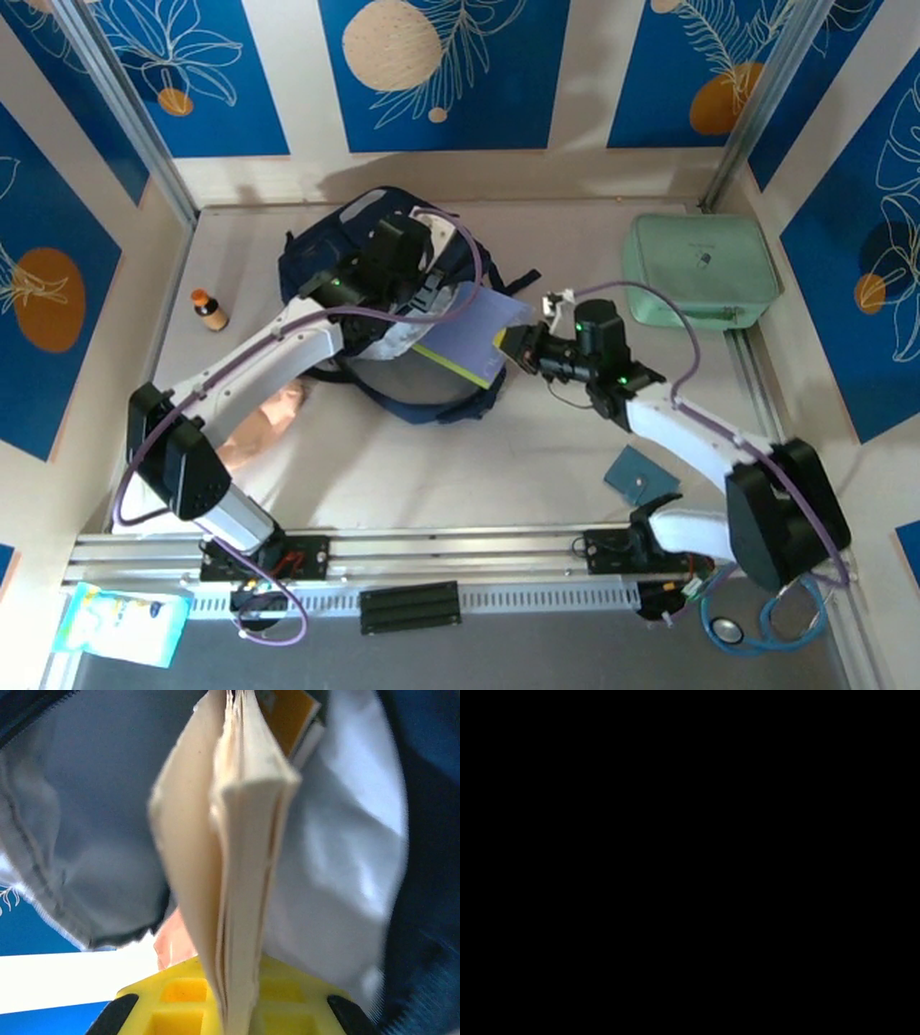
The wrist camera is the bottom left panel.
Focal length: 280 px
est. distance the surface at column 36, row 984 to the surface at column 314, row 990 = 74.6 centimetres.
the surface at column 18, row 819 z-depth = 13.6 centimetres.
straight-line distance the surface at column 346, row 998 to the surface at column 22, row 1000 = 76.2 centimetres.
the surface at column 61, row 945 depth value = 64.1 centimetres.
